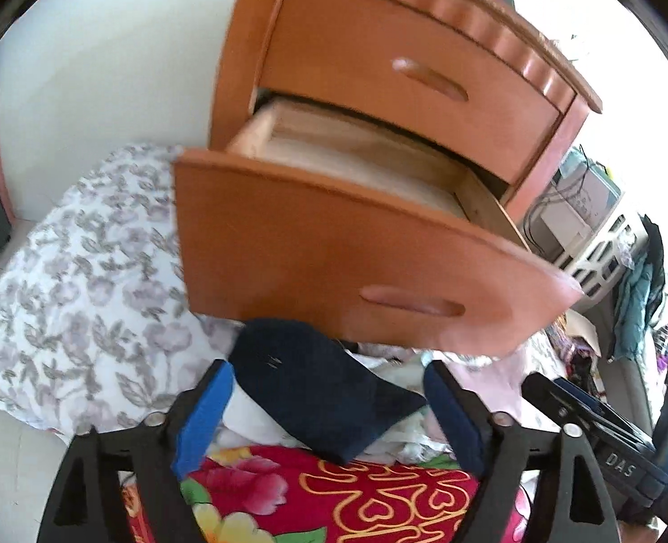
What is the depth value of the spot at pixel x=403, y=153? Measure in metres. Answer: Around 0.420 meters
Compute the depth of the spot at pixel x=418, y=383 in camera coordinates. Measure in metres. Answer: Around 0.231 meters
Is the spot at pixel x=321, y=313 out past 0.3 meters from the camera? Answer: No
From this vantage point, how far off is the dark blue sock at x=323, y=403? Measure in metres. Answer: Around 0.193 meters
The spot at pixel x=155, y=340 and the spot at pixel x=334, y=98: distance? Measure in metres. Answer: Around 0.368 meters
